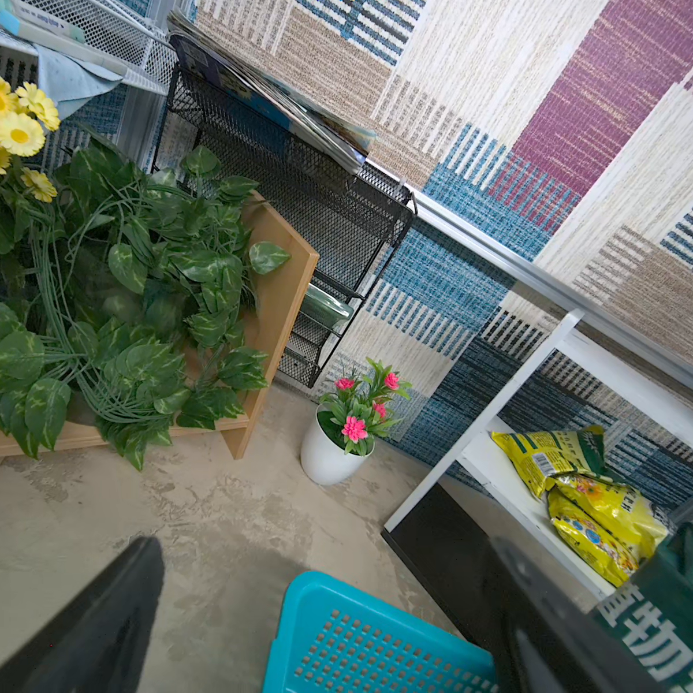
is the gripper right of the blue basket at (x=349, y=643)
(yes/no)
No.
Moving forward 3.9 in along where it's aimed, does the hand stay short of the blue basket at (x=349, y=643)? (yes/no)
Yes.
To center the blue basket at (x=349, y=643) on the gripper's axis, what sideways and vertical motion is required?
Right by 0.8 in / down by 11.3 in.
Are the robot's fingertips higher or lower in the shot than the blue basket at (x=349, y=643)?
Higher.
